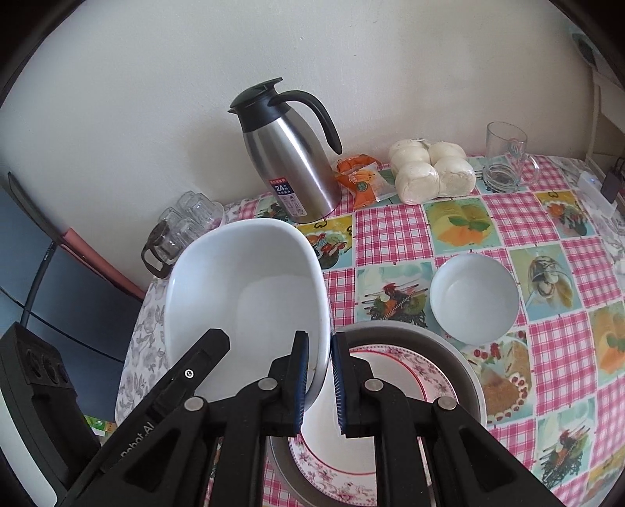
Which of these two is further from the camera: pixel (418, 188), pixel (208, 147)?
pixel (208, 147)

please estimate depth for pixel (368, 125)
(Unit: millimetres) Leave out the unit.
430

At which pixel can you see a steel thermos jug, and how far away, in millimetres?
(297, 156), 358mm

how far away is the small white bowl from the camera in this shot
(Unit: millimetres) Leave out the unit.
247

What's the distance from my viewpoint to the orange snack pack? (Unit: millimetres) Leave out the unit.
406

